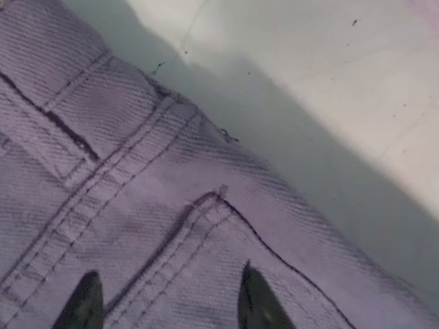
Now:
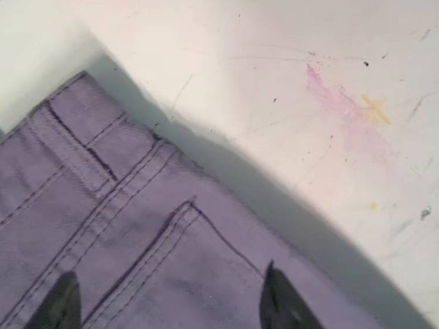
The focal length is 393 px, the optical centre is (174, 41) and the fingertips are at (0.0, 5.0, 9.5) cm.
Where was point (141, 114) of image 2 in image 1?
[136, 52]
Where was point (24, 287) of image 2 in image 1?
out of view
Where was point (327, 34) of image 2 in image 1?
out of view
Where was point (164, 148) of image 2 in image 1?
[173, 112]
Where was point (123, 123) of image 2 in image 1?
[104, 69]
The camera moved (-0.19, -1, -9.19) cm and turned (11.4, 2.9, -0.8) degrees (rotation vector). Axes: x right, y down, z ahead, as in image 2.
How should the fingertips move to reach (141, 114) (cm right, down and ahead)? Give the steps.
Match in image 1: (136, 52)
Lens distortion: small
Without the rotation = (136, 52) rotated by (-11.4, -2.9, 0.8) degrees = (114, 131)
Shift in x = 114 − 141 = -27 px
Pixels from centre = 114 − 174 = -60 px
Depth = (focal length × move right − pixels from centre × move ahead) / shift = (393 × (-0.19) − (-60) × (-9.19)) / (-27) = (-74.67 − 551.4) / (-27) = -626.07 / (-27) = 23.2 cm
Right of the camera ≈ -1.9 cm
Down from the camera ≈ 4.0 cm
From the fingertips = (right, down, depth) − fingertips = (-1.9, 4.0, 23.2) − (0.0, 5.0, 9.5) = (-1.9, -1.0, 13.7) cm
Between the fingers? no
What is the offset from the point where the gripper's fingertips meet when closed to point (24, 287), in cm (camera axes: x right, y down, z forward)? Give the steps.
Match in image 1: out of view, so can't triangulate
Depth ≈ 20.8 cm
Right of the camera ≈ -7.9 cm
Down from the camera ≈ 12.2 cm
From the fingertips = (right, down, depth) − fingertips = (-7.9, 12.2, 20.8) − (0.0, 5.0, 9.5) = (-7.9, 7.2, 11.3) cm
Between the fingers? no
